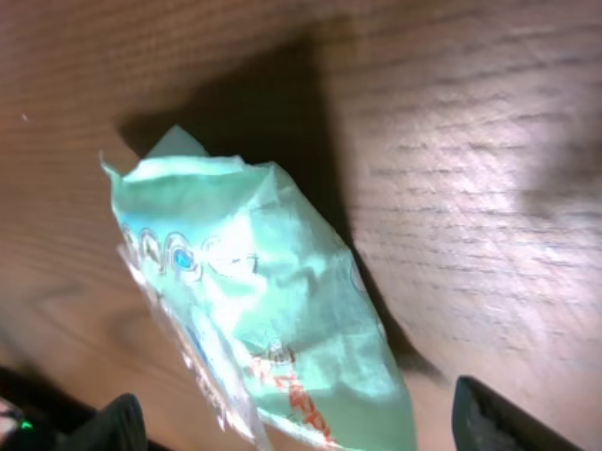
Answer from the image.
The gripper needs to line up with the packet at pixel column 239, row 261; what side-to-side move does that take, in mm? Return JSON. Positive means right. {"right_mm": -11}
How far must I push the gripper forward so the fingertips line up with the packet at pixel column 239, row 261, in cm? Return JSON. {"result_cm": 2.7}
